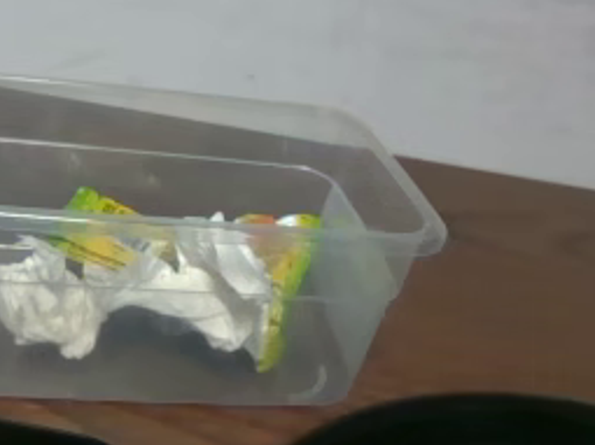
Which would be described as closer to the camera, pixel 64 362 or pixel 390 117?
pixel 64 362

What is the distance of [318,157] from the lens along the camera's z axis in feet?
1.312

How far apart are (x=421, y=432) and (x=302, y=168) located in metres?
0.141

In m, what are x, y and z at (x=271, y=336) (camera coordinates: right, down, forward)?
(-0.012, 0.048, 0.322)

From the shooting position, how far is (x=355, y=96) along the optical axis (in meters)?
0.608

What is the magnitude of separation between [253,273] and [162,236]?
4.1 cm

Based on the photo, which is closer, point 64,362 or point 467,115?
point 64,362

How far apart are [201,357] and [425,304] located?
6.96 inches

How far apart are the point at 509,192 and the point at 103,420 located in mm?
402

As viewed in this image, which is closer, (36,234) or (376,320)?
(36,234)

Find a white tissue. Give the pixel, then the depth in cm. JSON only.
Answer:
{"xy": [75, 287], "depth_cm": 28.5}

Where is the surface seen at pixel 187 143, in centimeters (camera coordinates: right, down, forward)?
(-5.8, -4.1, 39.4)

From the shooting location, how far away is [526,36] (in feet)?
1.954

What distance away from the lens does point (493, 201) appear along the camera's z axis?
23.67 inches

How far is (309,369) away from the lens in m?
0.339

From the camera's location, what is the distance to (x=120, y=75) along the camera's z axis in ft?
1.915

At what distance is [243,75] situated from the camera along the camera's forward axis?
59.3 centimetres

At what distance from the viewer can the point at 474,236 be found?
1.789ft
